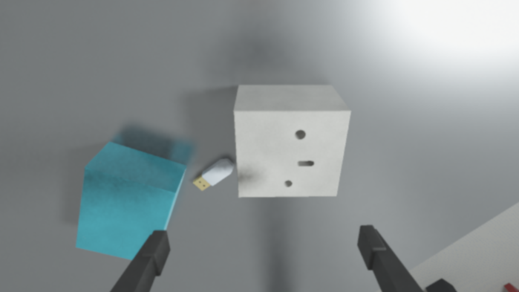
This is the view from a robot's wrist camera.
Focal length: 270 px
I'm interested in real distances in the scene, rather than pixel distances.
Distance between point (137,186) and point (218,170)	0.07 m
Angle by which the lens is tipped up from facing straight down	30°
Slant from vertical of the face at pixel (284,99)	0°
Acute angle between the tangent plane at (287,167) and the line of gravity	90°
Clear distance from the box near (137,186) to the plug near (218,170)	0.01 m
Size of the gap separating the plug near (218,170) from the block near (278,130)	0.01 m
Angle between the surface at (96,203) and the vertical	90°
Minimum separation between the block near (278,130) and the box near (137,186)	0.05 m
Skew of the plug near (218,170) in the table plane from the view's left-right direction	38°
